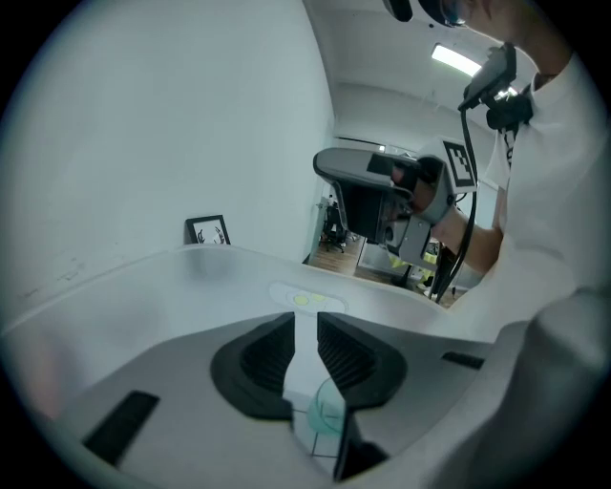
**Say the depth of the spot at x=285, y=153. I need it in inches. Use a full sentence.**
In camera coordinates, the spot at x=285, y=153 has a depth of 34.6 in.

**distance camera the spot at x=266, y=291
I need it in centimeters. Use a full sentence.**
The estimated depth of the spot at x=266, y=291 from the camera is 14.7 cm.

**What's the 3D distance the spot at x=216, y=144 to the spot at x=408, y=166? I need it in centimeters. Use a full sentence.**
The straight-line distance between the spot at x=216, y=144 and the spot at x=408, y=166 is 58.2 cm.

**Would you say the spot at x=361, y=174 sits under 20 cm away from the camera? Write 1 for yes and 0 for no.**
1

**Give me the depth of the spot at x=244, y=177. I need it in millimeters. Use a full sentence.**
From where the picture was taken, the spot at x=244, y=177 is about 610 mm away.

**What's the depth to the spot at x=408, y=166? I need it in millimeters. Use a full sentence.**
Relative to the camera, the spot at x=408, y=166 sits at a depth of 120 mm.

